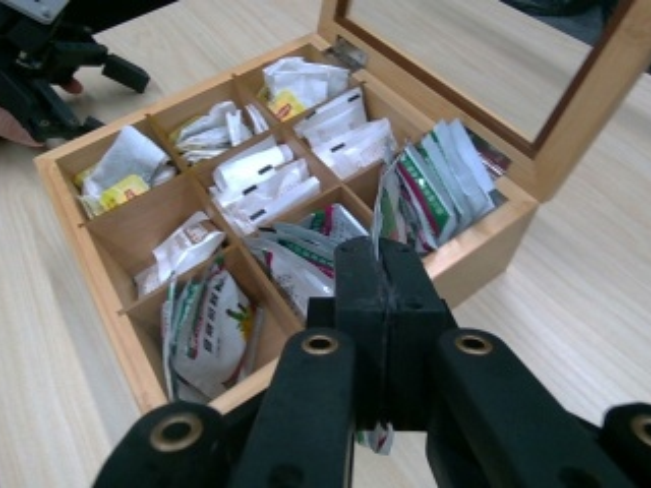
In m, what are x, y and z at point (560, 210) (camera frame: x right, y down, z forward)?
(0.179, -0.026, 0.332)

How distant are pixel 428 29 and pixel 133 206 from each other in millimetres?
377

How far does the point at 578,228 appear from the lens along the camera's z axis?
1.055 feet

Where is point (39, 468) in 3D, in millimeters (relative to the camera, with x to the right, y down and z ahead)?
(-166, 130, 257)

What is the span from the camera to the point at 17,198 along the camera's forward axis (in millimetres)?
381

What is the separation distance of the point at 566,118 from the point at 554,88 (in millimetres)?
223

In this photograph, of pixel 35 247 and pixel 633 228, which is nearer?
pixel 633 228

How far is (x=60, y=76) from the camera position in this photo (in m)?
0.409

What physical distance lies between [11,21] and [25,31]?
0.011m

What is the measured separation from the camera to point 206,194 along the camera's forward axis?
0.266m

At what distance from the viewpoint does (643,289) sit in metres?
0.291

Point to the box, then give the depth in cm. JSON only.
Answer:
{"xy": [80, 232], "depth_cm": 25.8}

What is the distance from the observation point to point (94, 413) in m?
0.273

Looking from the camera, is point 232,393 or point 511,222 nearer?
point 232,393

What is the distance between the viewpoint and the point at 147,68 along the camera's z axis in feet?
1.568

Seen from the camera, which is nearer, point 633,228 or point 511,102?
point 633,228

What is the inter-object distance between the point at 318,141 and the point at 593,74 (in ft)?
0.555

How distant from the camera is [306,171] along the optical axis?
29.2 cm
